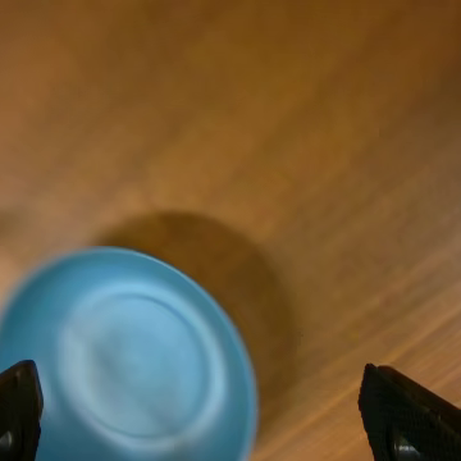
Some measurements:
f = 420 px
How big is the gap between the gripper tips and the light blue cup? Use m. Tell me briefly.
Something like 0.246 m.
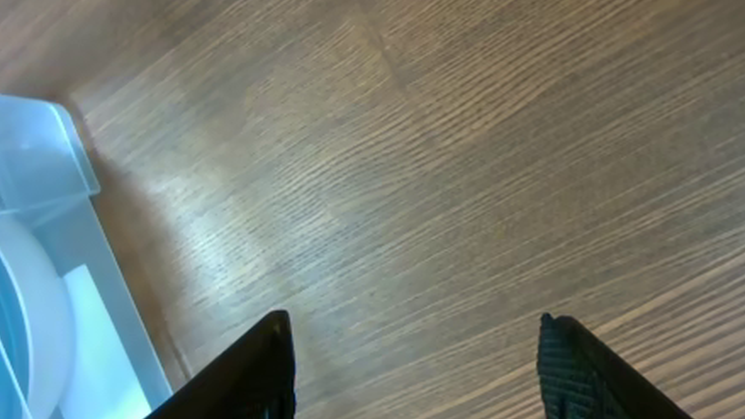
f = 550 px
How big is the gap between the gripper tips and the container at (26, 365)? Use m. Tell me briefly.
Something like 0.316 m.
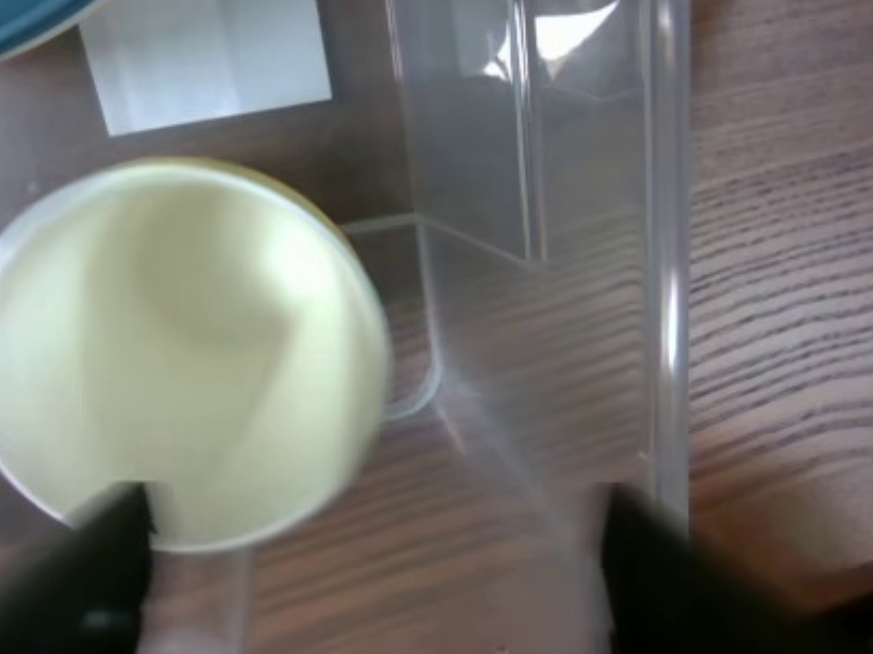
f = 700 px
How big is the gap between the gripper tips and the container at (492, 151)? Use m. Tell me briefly.
Something like 0.166 m.
